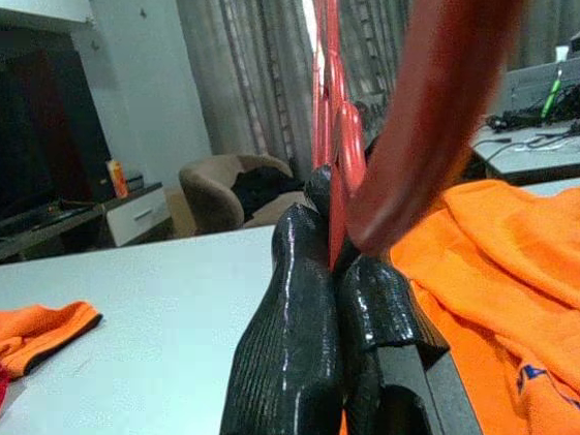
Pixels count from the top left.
Could you figure out which of pixel x=378, y=230 and pixel x=458, y=203 is farther away? -> Pixel x=458, y=203
Pixel x=577, y=202 — depth? -> Approx. 38.9 cm
How far apart are pixel x=467, y=261 and pixel x=385, y=169 in real space, point to point? -> Approx. 34.4 cm
How far is pixel x=378, y=230 from pixel x=557, y=141? -> Approx. 111.6 cm
depth from camera for pixel x=557, y=141 -> Approx. 97.3 cm
i need the depth for pixel x=385, y=169 -> Approx. 6.4 cm
